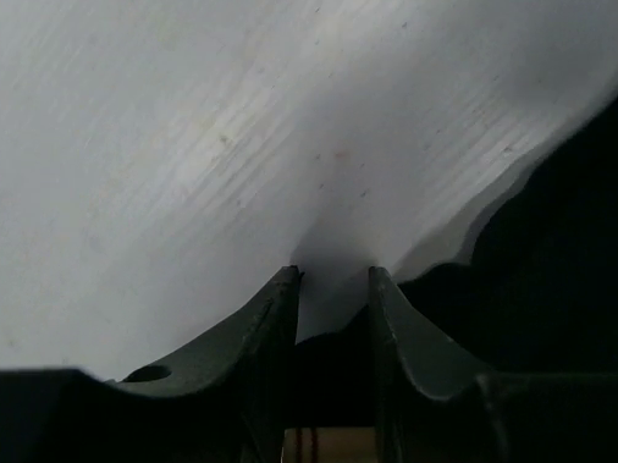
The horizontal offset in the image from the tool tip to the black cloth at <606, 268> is 8 centimeters right.
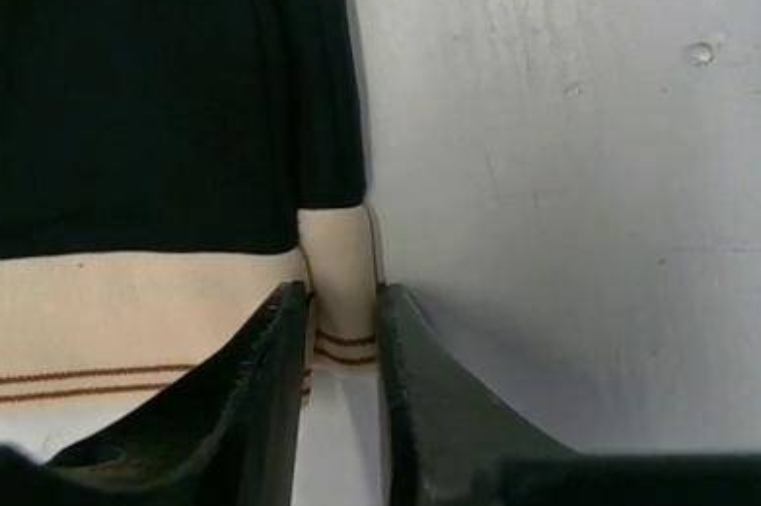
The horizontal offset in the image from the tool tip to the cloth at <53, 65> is 6 centimeters left.
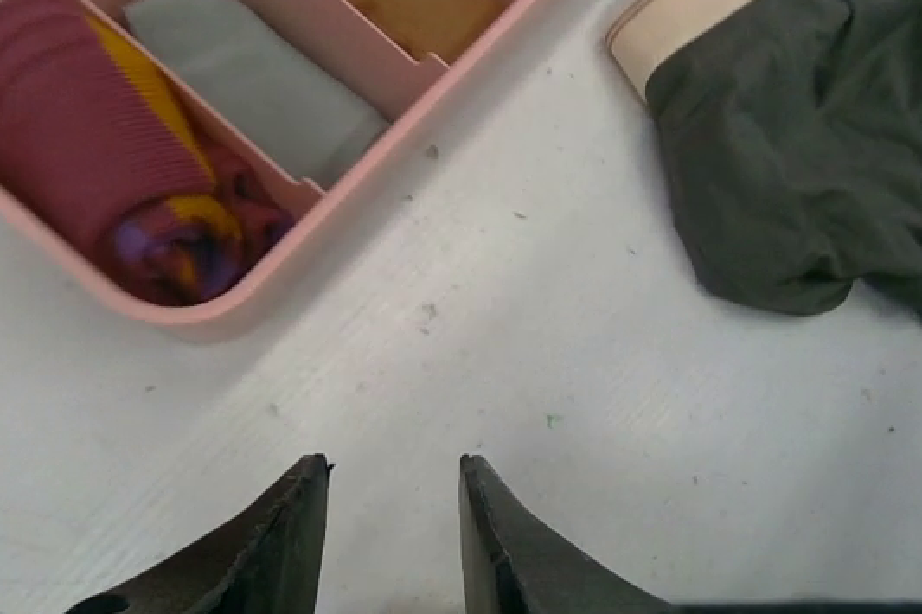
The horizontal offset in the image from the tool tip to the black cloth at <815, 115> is 19 centimeters right.
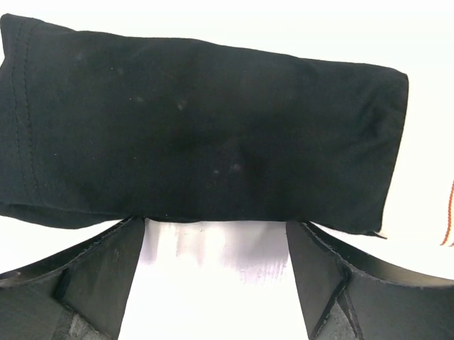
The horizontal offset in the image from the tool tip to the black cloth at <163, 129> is 2 centimeters left.
